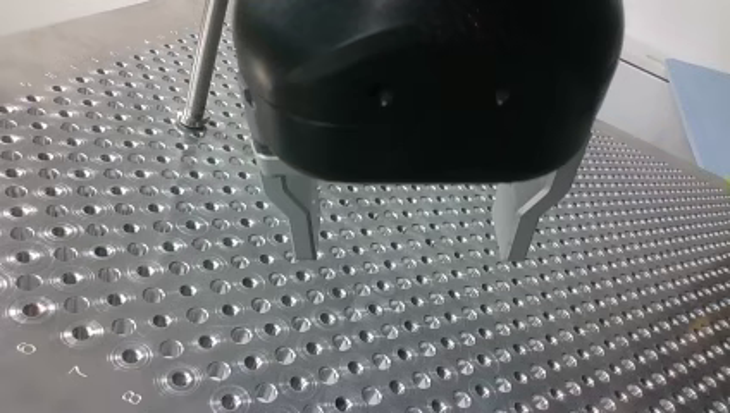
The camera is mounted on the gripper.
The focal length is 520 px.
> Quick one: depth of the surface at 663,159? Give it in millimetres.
704 millimetres
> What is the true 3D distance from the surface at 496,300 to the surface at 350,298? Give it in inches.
3.8 inches
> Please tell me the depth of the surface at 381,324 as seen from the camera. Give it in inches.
10.1 inches
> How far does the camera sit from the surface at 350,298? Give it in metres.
0.262 metres
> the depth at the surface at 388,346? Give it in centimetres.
24.6 centimetres
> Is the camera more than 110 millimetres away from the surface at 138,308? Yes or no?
yes
